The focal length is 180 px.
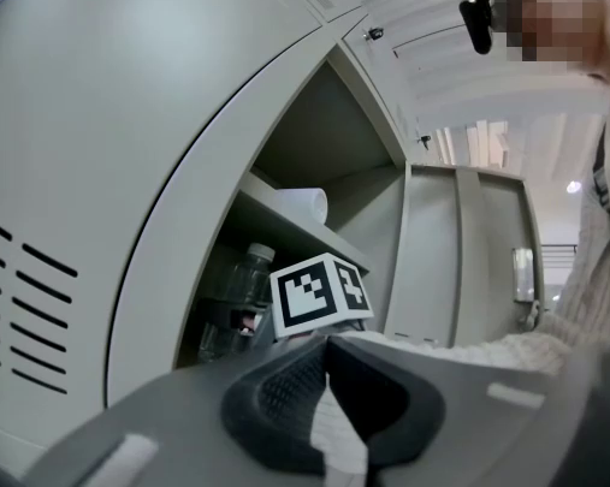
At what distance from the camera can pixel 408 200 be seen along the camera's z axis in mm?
283

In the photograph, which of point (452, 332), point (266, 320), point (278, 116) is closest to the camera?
point (278, 116)

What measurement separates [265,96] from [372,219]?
287 millimetres

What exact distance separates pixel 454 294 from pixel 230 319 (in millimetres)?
296

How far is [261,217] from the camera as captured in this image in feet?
0.66

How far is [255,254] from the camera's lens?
255 millimetres

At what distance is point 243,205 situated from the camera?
18.1 centimetres

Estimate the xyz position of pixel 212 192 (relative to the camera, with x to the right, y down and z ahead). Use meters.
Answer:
(-0.046, -0.025, 0.084)

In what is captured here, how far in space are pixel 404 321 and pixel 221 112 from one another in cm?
30.5

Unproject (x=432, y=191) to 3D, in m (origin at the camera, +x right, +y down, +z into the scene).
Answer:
(0.230, -0.096, 0.279)

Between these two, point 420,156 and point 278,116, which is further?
point 420,156

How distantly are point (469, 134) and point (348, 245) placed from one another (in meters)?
5.03

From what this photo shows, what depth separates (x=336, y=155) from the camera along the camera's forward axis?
1.245 feet

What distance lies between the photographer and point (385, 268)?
27.9 centimetres

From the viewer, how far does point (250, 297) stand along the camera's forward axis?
0.754 ft

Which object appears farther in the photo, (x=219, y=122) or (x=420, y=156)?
(x=420, y=156)

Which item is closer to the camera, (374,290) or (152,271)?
(152,271)

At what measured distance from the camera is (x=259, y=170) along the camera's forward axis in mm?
512

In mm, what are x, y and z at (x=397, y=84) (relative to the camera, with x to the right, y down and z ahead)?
(218, -392, 327)

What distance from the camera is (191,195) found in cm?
7.7

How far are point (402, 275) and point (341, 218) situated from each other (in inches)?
7.58

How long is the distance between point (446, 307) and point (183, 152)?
323 mm

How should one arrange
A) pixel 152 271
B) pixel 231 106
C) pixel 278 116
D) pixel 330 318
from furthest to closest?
1. pixel 330 318
2. pixel 278 116
3. pixel 231 106
4. pixel 152 271
